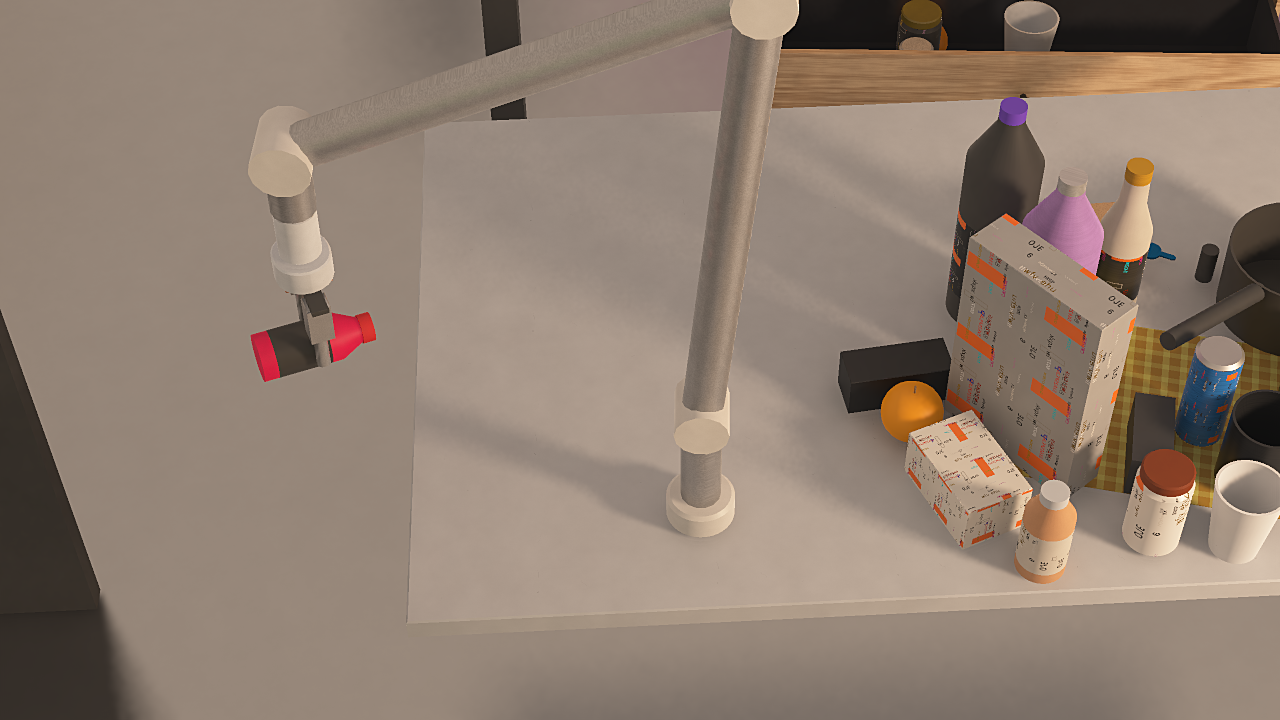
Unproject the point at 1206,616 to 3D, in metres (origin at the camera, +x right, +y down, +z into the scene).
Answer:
(0.833, 0.377, 2.922)

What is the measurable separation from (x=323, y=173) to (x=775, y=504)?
166.8 centimetres

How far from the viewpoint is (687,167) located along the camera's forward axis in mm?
2577

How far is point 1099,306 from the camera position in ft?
6.606

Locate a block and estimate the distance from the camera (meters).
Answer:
(1147, 431), 2.185 meters

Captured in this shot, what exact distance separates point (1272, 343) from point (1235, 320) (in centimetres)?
5.1

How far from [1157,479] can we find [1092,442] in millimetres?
103

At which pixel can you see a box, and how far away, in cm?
(967,479), 213.4 cm

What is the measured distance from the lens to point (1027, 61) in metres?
3.021

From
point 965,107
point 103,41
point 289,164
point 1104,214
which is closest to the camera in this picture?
point 289,164

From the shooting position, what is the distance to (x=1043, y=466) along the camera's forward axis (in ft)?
7.172

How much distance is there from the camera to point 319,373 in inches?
129.00

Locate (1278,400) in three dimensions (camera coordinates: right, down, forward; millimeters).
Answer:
(697, 44, 2169)

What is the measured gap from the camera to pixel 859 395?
2.264m

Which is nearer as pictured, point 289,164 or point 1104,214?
point 289,164

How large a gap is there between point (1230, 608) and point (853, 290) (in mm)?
916

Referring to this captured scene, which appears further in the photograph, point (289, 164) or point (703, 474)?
point (703, 474)

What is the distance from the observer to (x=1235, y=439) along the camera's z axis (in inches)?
84.21

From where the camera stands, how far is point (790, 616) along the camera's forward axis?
2120 millimetres
